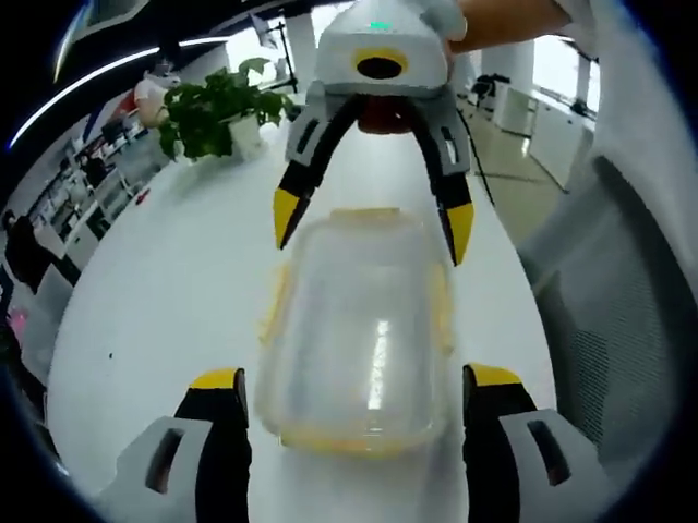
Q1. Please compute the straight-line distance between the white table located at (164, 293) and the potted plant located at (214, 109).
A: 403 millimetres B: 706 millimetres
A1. A

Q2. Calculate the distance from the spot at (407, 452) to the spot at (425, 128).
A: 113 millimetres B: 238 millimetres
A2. B

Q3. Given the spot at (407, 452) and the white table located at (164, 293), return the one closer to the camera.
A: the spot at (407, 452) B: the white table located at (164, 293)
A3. A

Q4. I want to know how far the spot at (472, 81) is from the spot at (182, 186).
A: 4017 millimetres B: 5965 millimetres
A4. A

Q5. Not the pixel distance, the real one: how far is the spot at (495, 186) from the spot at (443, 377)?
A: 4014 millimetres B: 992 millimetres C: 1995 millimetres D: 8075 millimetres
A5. C

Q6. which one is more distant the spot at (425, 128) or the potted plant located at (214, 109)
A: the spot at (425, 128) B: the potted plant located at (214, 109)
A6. B

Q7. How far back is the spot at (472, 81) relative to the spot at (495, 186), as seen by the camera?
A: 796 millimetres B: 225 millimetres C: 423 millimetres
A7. A

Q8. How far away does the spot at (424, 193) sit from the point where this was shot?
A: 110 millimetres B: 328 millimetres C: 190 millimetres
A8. B

